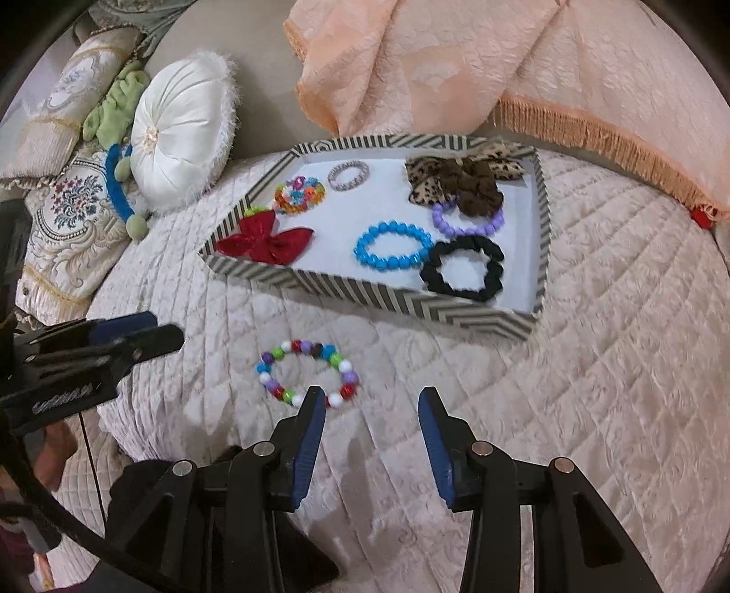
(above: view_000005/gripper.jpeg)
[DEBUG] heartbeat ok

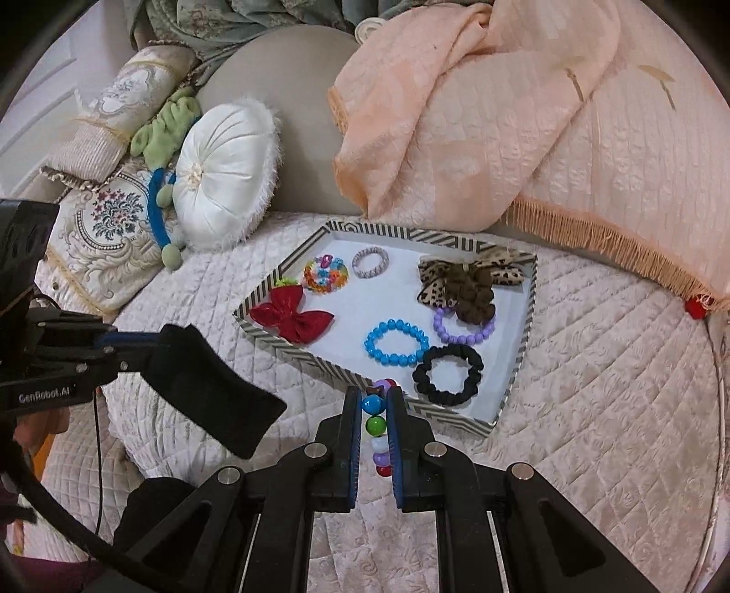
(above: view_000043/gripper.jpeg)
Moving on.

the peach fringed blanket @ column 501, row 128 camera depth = 27.2 cm
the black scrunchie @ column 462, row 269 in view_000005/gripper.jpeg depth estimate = 21.0 cm
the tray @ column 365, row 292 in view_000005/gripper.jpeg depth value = 19.4 cm
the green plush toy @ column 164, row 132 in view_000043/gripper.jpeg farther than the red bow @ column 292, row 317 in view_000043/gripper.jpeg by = 21.8 cm
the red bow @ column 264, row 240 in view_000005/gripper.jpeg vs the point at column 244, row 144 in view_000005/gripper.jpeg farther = the point at column 244, row 144 in view_000005/gripper.jpeg
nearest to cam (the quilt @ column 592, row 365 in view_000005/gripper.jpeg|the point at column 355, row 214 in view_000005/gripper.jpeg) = the quilt @ column 592, row 365 in view_000005/gripper.jpeg
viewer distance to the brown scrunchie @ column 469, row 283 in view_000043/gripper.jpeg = 30.5 cm
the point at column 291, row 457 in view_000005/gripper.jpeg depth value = 7.3 cm
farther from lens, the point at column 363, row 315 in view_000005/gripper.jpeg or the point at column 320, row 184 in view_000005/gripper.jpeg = the point at column 320, row 184 in view_000005/gripper.jpeg
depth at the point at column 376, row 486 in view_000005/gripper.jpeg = 14.8 cm
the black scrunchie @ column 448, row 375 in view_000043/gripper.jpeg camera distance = 25.9 cm
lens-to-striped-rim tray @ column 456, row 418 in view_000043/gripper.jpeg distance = 20.4 cm
